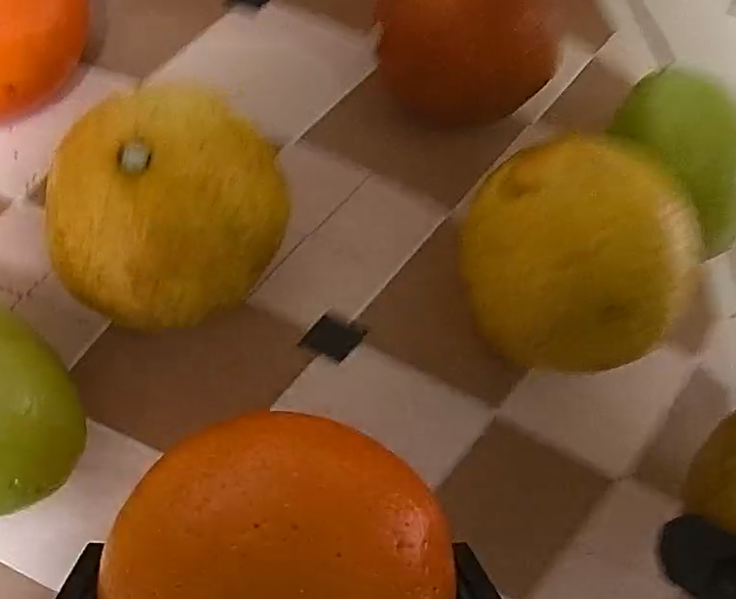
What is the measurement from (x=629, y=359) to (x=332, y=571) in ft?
0.301

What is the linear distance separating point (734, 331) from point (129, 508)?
21.5cm

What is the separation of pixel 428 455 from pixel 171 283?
3.45 inches

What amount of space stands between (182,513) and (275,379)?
0.078 meters

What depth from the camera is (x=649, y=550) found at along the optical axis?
0.174 meters

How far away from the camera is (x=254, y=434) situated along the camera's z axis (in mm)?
93

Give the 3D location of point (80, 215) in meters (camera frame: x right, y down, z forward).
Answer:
(-0.058, -0.019, 0.112)

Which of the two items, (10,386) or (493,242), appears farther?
(493,242)

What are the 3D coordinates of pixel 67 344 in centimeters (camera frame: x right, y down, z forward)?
(-8.3, 1.1, 14.9)

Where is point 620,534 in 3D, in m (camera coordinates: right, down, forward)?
(0.086, 0.073, 0.172)

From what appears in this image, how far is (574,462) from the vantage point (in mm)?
173

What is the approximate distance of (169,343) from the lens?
156mm

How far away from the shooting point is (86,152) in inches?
4.38

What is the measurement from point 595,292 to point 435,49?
0.238ft

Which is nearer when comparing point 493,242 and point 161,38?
point 493,242

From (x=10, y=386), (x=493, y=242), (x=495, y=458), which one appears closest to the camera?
(x=10, y=386)

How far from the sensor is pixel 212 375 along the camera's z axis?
0.156 m

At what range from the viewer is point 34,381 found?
0.114 meters

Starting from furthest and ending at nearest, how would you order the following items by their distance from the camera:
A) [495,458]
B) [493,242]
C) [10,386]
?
[495,458] → [493,242] → [10,386]

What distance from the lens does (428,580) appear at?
90 millimetres

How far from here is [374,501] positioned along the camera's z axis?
0.091 m

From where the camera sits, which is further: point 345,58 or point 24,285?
point 345,58

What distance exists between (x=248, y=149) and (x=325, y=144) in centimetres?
5.5
